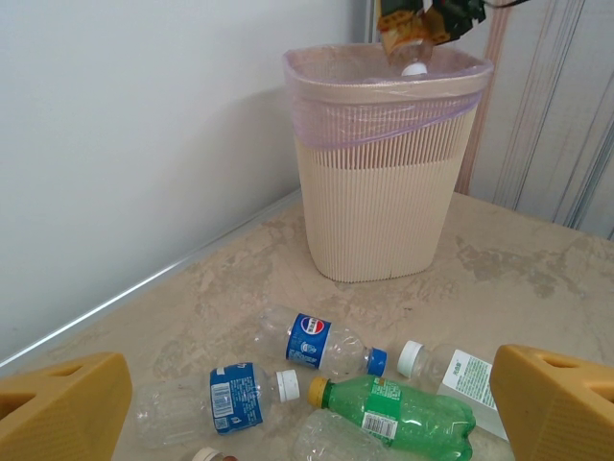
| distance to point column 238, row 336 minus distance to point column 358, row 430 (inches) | 6.4 |
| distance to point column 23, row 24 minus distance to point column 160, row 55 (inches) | -5.0 |
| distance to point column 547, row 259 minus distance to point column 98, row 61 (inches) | 3.7 |
